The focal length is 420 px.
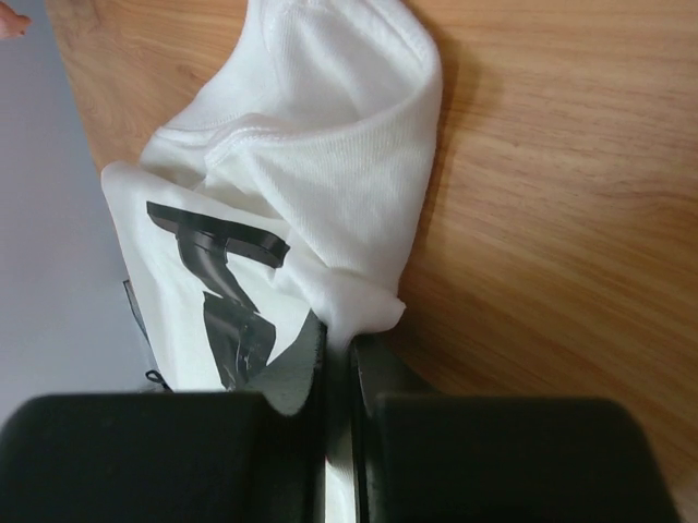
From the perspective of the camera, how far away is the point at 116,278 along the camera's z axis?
30.74 inches

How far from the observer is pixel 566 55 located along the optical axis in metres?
0.071

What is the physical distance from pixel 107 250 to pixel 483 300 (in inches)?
31.00

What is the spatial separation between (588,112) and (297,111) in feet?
0.259

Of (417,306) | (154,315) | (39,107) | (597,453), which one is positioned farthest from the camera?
(39,107)

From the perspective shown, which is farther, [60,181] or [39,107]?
[60,181]

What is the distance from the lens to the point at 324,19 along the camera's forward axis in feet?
0.350

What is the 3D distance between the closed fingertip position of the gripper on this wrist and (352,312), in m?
0.037

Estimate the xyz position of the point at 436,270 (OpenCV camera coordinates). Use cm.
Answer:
(2.5, 0.3, 11.3)

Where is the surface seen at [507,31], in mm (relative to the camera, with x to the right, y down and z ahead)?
(31, -43, 78)

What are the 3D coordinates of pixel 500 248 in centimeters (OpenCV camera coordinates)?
(3.5, -0.2, 9.5)

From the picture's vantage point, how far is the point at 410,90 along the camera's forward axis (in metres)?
0.096

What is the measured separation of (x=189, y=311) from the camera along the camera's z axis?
221mm

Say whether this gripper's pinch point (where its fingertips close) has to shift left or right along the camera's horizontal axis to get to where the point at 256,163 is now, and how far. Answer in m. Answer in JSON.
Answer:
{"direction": "left", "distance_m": 0.026}

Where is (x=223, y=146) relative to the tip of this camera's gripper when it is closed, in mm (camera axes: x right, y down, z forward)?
(-42, -61, 1)

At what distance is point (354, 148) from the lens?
10.7 cm

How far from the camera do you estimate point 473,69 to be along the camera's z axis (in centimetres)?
8.6

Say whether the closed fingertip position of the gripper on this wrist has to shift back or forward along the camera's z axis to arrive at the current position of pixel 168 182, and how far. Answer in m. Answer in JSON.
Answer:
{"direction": "forward", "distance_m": 0.045}

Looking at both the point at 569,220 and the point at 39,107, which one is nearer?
the point at 569,220

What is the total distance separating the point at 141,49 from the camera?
0.855 ft

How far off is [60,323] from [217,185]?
76.5cm

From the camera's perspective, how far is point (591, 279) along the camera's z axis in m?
0.080

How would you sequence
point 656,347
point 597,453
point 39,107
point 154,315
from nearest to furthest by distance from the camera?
point 597,453, point 656,347, point 154,315, point 39,107

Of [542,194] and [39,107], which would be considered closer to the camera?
[542,194]

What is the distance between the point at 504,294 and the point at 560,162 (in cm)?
3.3

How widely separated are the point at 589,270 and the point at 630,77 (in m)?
0.034
